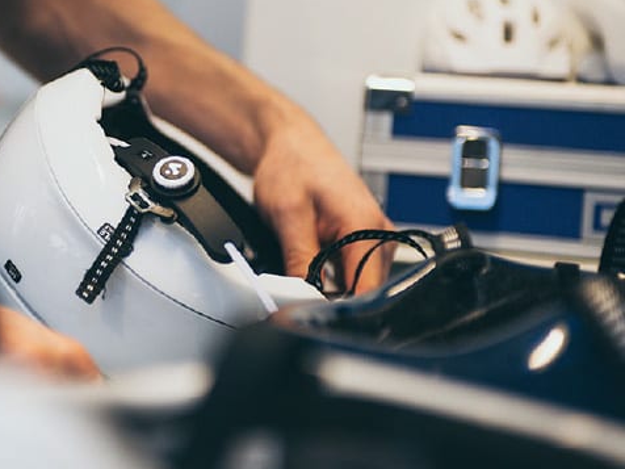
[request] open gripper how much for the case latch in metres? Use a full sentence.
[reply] A grasp on the case latch requires a jaw opening of about 0.06 m.
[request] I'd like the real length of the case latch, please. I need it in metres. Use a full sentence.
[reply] The longest visible dimension of the case latch is 0.10 m.
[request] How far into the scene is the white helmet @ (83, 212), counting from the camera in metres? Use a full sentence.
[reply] In camera coordinates, the white helmet @ (83, 212) has a depth of 1.11 m.
